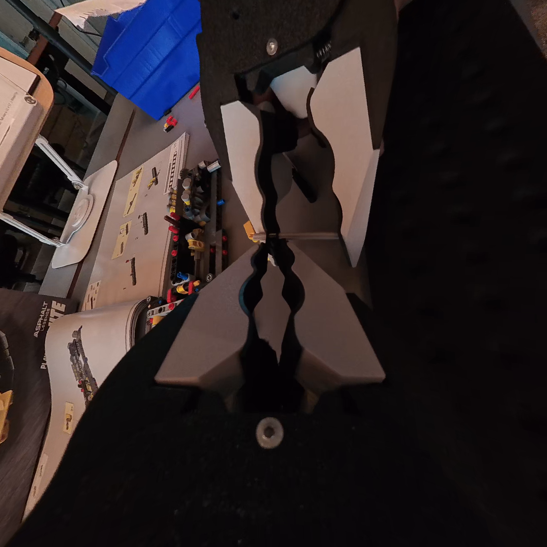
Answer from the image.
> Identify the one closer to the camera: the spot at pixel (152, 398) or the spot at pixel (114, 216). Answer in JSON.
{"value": "spot at pixel (152, 398)"}
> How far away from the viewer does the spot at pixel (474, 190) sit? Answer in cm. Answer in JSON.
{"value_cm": 11.4}
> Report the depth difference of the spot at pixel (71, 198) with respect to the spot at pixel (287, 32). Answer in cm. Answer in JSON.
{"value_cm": 220.1}
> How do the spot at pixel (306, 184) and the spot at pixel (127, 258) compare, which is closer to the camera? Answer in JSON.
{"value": "spot at pixel (306, 184)"}
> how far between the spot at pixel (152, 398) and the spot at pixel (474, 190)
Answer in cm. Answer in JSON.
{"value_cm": 16.0}
